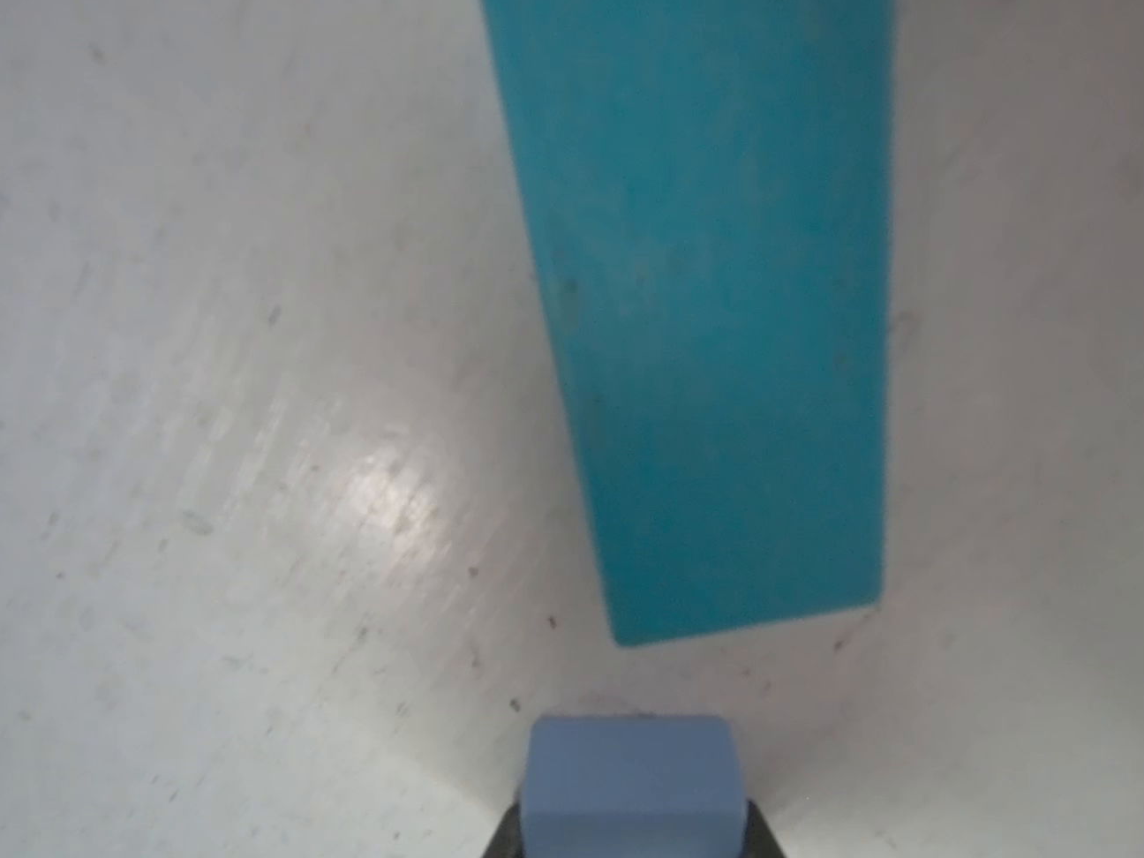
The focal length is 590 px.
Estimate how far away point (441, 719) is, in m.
0.086
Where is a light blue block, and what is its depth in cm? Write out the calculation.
Position in the image: (635, 785)
Endpoints: (523, 843), (741, 843)
Span in pixels = 741 - 523 = 218 px
True span: about 2.7 cm
Depth = focal length * true span / span in pixels = 590 * 2.7 / 218 = 7.3 cm
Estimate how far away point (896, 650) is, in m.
0.083
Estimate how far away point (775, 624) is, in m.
0.081
